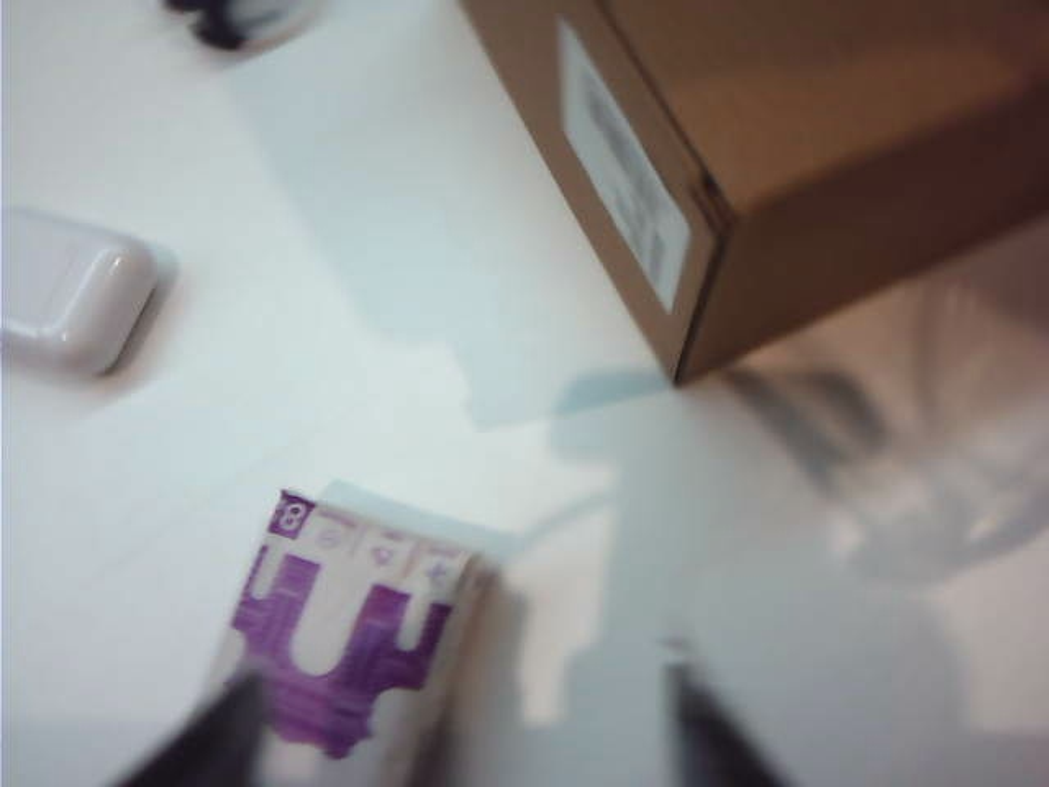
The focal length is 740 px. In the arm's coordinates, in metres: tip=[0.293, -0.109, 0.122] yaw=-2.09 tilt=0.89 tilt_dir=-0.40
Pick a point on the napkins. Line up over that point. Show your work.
Napkins: at (354, 640)
Where the gripper would land: (555, 692)
Error right in the image ≈ -0.039 m
Error up in the image ≈ 0.010 m
Image right, in the arm's axes = (cos(yaw), sin(yaw)) = (cos(-2.09), sin(-2.09)) = (-0.496, -0.868)
Image up, in the arm's axes = (-sin(yaw), cos(yaw)) = (0.868, -0.496)
Move = error right · image right + error up · image up = -0.039 · (-0.496, -0.868) + 0.010 · (0.868, -0.496) = (0.028, 0.029) m
Goal = tip + move = (0.293, -0.109) + (0.028, 0.029) = (0.321, -0.080) m
Length of the move = √(0.028² + 0.029²) = 0.040 m
Already lined up (within 0.02 m)? 0.040 ≥ 0.02, so no
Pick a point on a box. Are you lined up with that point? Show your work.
Box: at (787, 146)
Where the gripper would land: (555, 692)
Error right in the image ≈ 0.049 m
Error up in the image ≈ 0.089 m
Image right, in the arm's axes = (cos(yaw), sin(yaw)) = (cos(-2.09), sin(-2.09)) = (-0.496, -0.868)
Image up, in the arm's axes = (-sin(yaw), cos(yaw)) = (0.868, -0.496)
Move = error right · image right + error up · image up = 0.049 · (-0.496, -0.868) + 0.089 · (0.868, -0.496) = (0.053, -0.087) m
Goal = tip + move = (0.293, -0.109) + (0.053, -0.087) = (0.346, -0.196) m
Length of the move = √(0.053² + (-0.087)²) = 0.102 m
Lined up (within 0.02 m)? 0.102 ≥ 0.02, so no
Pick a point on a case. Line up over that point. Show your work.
Case: at (69, 292)
Where the gripper would land: (555, 692)
Error right in the image ≈ -0.138 m
Error up in the image ≈ 0.104 m
Image right, in the arm's axes = (cos(yaw), sin(yaw)) = (cos(-2.09), sin(-2.09)) = (-0.496, -0.868)
Image up, in the arm's axes = (-sin(yaw), cos(yaw)) = (0.868, -0.496)
Move = error right · image right + error up · image up = -0.138 · (-0.496, -0.868) + 0.104 · (0.868, -0.496) = (0.159, 0.068) m
Goal = tip + move = (0.293, -0.109) + (0.159, 0.068) = (0.452, -0.041) m
Length of the move = √(0.159² + 0.068²) = 0.173 m
Already lined up (within 0.02 m)? 0.173 ≥ 0.02, so no
